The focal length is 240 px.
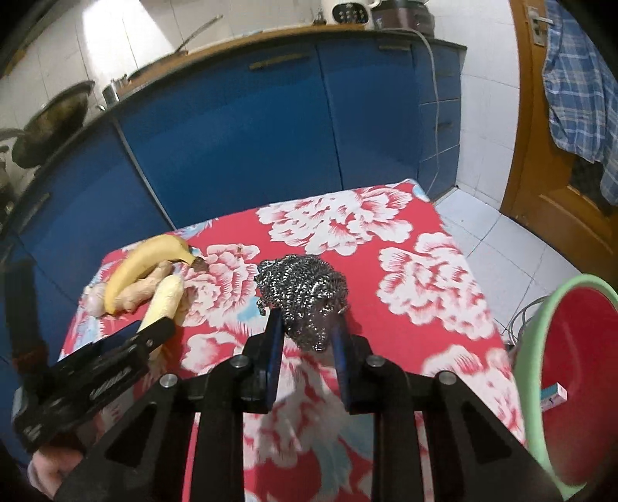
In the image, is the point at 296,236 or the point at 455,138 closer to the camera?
the point at 296,236

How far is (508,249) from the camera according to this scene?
2.472ft

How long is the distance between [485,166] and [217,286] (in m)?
1.239

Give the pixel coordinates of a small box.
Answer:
(552,398)

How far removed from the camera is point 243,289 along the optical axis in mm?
212

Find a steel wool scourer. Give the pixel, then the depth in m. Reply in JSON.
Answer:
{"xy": [301, 282], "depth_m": 0.119}

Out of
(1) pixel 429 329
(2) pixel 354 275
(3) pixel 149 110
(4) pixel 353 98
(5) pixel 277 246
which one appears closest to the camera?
(1) pixel 429 329

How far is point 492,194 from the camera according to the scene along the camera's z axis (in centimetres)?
90.5

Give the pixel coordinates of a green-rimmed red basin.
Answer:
[533,348]

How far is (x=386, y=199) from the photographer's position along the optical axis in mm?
258

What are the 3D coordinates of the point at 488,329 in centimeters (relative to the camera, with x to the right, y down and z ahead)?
(13.2, 5.4, 13.1)

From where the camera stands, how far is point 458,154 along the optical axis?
0.942 m

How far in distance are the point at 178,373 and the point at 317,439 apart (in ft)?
0.412

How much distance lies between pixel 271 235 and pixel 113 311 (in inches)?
8.78

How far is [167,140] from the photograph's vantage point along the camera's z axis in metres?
0.373

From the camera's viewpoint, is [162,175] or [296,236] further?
[162,175]

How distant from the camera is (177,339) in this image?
0.612 ft

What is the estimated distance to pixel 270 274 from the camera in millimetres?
136

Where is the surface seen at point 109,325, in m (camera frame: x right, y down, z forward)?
(-0.255, 0.090, 0.217)

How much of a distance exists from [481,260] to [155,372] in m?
1.037
